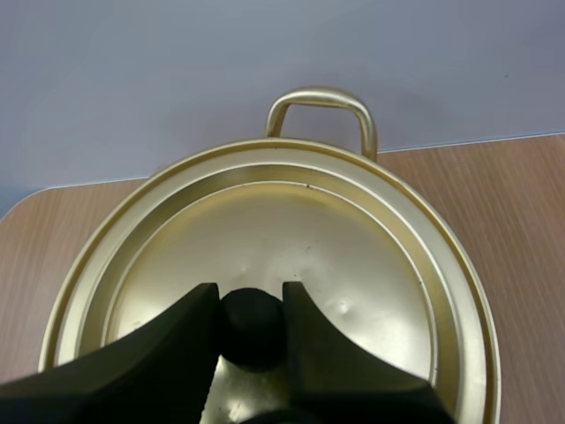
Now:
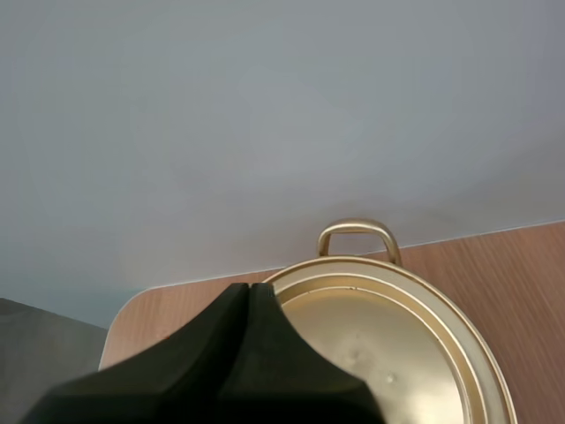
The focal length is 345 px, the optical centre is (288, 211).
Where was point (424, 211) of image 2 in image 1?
[398, 100]
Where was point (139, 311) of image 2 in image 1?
[31, 215]
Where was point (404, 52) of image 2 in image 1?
out of view
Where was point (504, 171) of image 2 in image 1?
[513, 43]
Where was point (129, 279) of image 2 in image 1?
[13, 172]
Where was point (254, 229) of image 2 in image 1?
[173, 104]
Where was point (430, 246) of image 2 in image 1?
[397, 154]
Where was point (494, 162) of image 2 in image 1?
[507, 22]
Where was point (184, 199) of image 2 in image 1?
[54, 32]
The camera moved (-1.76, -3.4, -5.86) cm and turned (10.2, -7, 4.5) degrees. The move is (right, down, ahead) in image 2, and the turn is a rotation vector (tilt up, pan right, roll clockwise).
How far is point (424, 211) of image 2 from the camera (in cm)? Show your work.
Match in image 1: (398, 100)
Lens distortion: small
Without the rotation = (398, 100) rotated by (-10.2, 7, -4.5) degrees = (434, 151)
Parallax in y = 151 - 211 = -60 px
Pixels from centre = 151 - 211 = -60 px
Depth = (focal length · move down - pixels from centre · move ahead) / parallax = (345 · (-3.4) - (-60) · (-5.86)) / (-60) = (-1173 - 351.6) / (-60) = -1524.6 / (-60) = 25.4 cm
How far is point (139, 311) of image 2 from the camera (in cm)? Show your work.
Match in image 1: (31, 215)
Lens distortion: small
Without the rotation = (31, 215) rotated by (-10.2, 7, -4.5) degrees = (90, 292)
Parallax in x = 90 - 139 = -49 px
Pixels from centre = 90 - 288 = -198 px
Depth = (focal length · move right - pixels from centre · move ahead) / parallax = (345 · (-1.76) - (-198) · (-5.86)) / (-49) = (-607.2 - 1160.28) / (-49) = -1767.48 / (-49) = 36.1 cm
